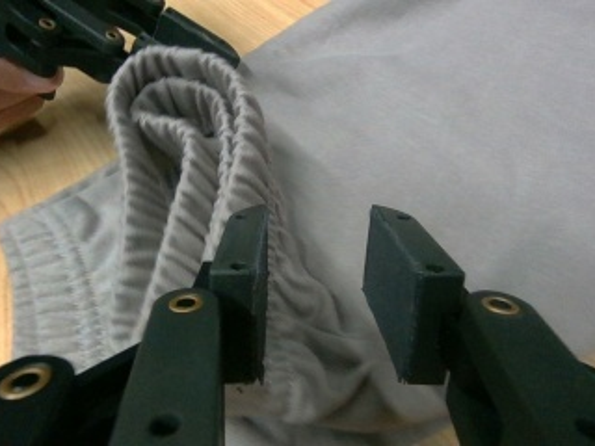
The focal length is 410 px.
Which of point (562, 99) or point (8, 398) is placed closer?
point (8, 398)

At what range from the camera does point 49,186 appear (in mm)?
205

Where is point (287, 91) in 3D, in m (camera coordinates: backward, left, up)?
(-0.214, 0.006, 0.069)

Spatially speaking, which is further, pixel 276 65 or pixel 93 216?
pixel 276 65

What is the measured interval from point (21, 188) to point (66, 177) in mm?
26

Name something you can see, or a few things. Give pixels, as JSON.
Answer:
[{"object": "doubled ribbed waistband", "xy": [192, 140]}]

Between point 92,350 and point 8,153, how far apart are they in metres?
0.163

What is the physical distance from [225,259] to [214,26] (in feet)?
0.800

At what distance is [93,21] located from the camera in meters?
0.169

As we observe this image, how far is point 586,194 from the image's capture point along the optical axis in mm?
151

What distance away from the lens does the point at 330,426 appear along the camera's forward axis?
98 millimetres

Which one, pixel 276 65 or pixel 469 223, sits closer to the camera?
pixel 469 223

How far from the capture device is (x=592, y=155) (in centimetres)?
16.0

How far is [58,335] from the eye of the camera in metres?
0.141

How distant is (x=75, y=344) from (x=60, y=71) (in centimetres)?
13.5

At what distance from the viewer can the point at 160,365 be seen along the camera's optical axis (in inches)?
2.14

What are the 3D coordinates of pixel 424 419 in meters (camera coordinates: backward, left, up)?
(-0.098, -0.030, -0.047)

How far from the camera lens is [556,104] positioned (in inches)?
6.98
